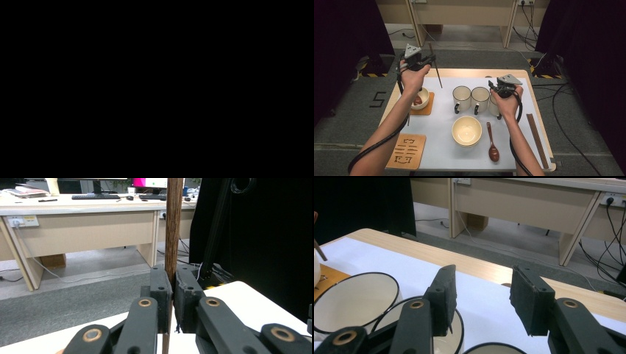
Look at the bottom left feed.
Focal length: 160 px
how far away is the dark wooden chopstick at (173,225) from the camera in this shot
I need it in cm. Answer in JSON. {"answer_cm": 8.7}
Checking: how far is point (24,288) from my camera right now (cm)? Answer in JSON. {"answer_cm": 147.8}
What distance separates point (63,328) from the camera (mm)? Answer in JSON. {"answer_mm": 1134}
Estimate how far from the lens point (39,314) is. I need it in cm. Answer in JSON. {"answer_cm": 122.4}
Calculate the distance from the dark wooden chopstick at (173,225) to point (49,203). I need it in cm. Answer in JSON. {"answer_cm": 145.1}
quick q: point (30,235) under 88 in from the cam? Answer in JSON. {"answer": true}
